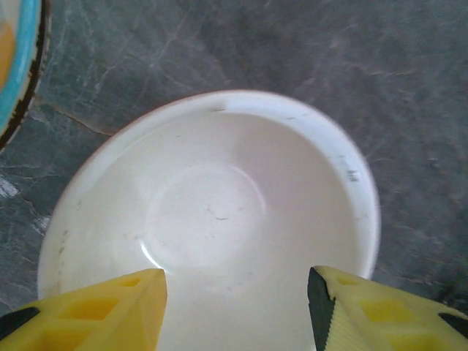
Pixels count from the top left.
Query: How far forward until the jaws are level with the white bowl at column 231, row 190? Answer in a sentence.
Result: The axial distance from the jaws to the white bowl at column 231, row 190 is 2.1 in.
